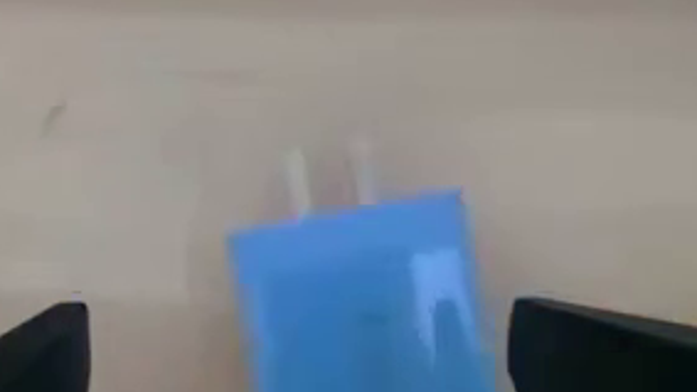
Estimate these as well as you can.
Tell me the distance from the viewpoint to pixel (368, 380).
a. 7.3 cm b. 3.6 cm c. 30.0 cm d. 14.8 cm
d
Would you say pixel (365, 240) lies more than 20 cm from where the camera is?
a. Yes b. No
b
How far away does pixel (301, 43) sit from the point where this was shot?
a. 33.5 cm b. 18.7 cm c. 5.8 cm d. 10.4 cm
b
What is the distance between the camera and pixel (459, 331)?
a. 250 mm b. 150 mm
b
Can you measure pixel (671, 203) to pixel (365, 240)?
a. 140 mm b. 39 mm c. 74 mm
c
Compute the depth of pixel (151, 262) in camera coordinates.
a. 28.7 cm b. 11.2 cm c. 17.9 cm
c
